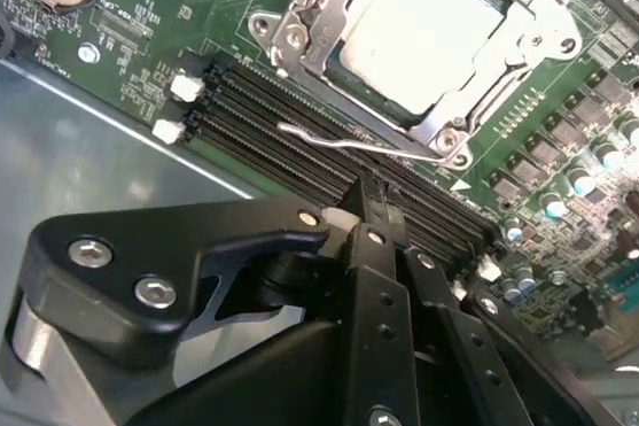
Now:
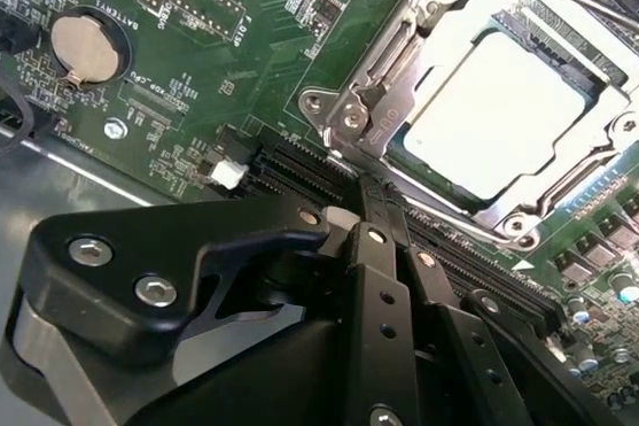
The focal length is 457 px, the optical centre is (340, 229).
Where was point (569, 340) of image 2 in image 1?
[502, 252]
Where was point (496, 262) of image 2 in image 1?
[435, 182]
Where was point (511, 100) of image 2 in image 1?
[430, 16]
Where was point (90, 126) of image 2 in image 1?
[66, 51]
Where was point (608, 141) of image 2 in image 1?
[522, 59]
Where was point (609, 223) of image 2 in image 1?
[533, 140]
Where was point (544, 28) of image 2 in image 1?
out of view
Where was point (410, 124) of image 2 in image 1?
[344, 41]
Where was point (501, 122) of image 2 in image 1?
[424, 38]
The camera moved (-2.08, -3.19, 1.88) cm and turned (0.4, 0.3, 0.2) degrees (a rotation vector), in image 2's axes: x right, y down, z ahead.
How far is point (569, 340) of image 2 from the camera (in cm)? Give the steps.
Match in image 1: (502, 252)
Lens distortion: small
Corrected for the turn = (502, 252) rotated by (-0.4, -0.3, -0.2) degrees = (499, 255)
Parallax in y = 255 − 340 = -85 px
Pixels from centre = 255 − 229 = 26 px
Depth = (focal length × move down − pixels from centre × move ahead) ÷ parallax = (457 × (-3.19) − 26 × 1.88) ÷ (-85) = (-1457.83 − 48.88) ÷ (-85) = -1506.71 ÷ (-85) = 17.7 cm
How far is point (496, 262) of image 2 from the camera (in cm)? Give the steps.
Match in image 1: (435, 182)
Lens distortion: small
Corrected for the turn = (435, 182) rotated by (-0.4, -0.3, -0.2) degrees = (432, 185)
Parallax in y = 185 − 262 = -77 px
Pixels from centre = 185 − 229 = -44 px
Depth = (focal length × move down − pixels from centre × move ahead) ÷ parallax = (457 × (-3.19) − (-44) × 1.88) ÷ (-77) = (-1457.83 − (-82.72)) ÷ (-77) = -1375.11 ÷ (-77) = 17.9 cm
